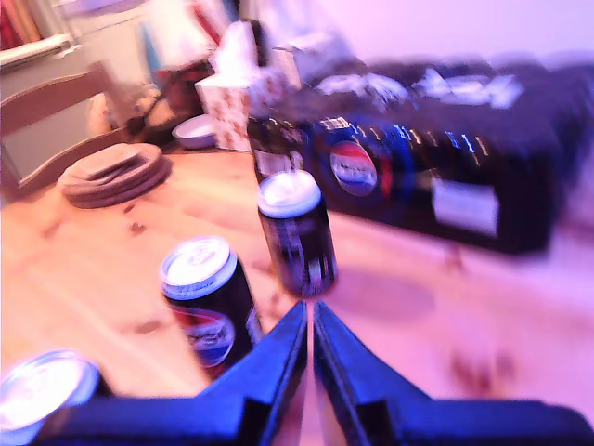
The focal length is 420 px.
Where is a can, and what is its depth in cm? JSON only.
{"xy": [291, 206], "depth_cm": 37.0}
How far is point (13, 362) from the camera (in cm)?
42.9
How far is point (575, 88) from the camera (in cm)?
43.6
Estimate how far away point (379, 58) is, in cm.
70.5
